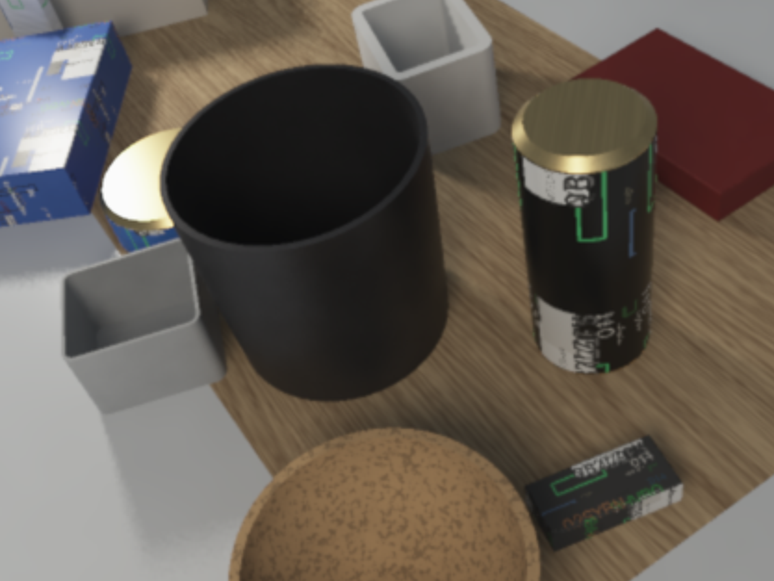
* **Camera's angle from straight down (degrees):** 42
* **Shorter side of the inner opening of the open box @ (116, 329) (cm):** 6
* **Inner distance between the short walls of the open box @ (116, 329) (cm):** 7
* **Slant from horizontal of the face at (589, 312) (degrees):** 90
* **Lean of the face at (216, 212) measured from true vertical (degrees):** 3
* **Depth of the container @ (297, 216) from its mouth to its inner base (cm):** 11
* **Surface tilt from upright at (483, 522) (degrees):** 31
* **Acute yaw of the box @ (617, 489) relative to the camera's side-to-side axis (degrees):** 21
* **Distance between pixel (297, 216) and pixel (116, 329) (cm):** 12
